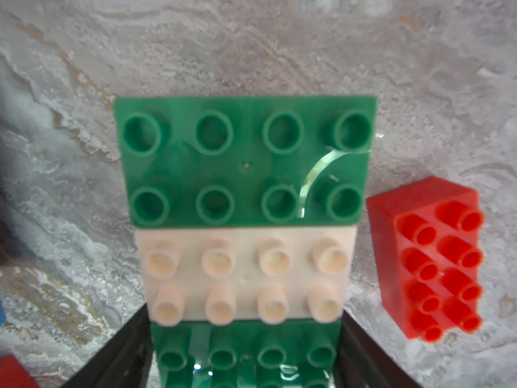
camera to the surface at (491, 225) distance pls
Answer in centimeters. 11.9 centimeters.
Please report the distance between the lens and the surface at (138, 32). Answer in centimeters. 7.5 centimeters.
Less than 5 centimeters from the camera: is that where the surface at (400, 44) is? Nope.
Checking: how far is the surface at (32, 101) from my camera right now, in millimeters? 78 millimeters.
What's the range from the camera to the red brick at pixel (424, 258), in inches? 3.7 inches.
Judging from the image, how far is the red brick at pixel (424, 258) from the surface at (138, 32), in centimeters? 13.6 centimeters.
